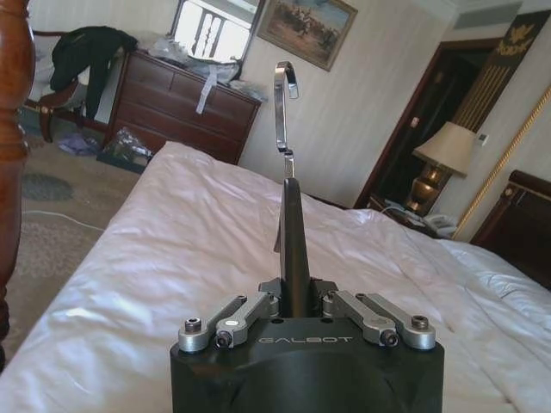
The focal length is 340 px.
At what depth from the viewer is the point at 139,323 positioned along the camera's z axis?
591 mm

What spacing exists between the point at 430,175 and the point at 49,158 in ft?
9.312

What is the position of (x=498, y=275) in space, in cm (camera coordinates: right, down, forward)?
(114.6, 33.6, 173.7)

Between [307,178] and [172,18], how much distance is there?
6.871 ft

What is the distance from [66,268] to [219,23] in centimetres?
259.7

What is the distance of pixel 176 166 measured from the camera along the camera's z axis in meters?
1.380

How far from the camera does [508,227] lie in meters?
2.143

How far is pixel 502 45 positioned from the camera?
270.0cm

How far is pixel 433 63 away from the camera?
11.579 ft

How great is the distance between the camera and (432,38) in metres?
3.519

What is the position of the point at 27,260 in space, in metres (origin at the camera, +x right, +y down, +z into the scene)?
(-1.083, 0.214, 1.454)

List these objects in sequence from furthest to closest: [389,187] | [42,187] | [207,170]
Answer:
1. [389,187]
2. [42,187]
3. [207,170]

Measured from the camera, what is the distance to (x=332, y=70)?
349.8 centimetres

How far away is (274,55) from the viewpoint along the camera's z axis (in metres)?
3.352

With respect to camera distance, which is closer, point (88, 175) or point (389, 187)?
point (88, 175)

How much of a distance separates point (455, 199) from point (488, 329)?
1.841 meters

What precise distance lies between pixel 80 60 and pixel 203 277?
7.832 feet

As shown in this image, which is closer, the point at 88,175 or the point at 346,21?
the point at 88,175

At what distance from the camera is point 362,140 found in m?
3.854

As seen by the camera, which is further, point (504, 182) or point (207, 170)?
point (504, 182)

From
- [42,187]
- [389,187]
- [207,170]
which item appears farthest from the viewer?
[389,187]

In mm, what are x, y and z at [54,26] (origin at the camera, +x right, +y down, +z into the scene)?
(-1968, -1636, 2973)

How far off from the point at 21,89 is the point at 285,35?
3.212 meters
